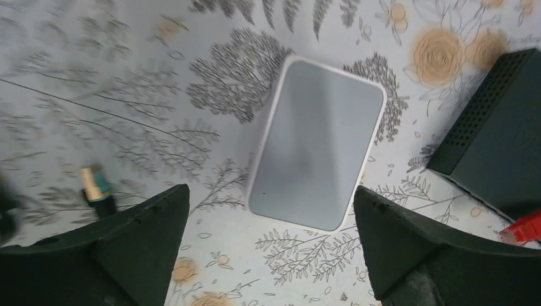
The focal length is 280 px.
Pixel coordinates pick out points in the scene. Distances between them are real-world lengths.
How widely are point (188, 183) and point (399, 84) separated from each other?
164 mm

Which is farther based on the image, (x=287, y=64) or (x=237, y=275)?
(x=237, y=275)

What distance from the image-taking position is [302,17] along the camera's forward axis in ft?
0.60

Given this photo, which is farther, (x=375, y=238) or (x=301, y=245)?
(x=301, y=245)

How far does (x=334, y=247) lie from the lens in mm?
213

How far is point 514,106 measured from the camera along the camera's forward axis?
18.2 cm

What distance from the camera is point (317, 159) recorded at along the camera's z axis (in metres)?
0.18

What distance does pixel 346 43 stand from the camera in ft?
0.62

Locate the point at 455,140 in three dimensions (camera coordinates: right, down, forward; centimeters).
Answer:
(13.2, -0.9, 19.6)

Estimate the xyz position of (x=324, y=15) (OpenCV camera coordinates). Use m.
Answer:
(0.035, -0.091, 0.183)

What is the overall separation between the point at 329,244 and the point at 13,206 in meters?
0.22

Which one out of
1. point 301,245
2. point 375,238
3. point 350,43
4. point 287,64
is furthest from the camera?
point 301,245

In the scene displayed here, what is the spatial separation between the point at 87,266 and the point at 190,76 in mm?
136

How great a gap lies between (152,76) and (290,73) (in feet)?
0.29

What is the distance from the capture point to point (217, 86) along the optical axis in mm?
184

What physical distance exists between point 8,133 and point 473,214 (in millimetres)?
338

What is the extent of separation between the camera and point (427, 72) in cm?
19.7

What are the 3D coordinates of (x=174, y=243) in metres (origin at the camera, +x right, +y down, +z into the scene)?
(-0.044, 0.042, 0.128)

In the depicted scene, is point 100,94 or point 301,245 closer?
point 100,94

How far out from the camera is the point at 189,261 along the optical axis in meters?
0.20

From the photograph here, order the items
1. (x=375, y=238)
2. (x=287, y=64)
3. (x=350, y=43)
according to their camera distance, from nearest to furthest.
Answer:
(x=375, y=238) → (x=287, y=64) → (x=350, y=43)

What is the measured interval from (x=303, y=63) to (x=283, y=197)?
0.275 ft

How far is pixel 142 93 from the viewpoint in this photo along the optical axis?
0.18 meters
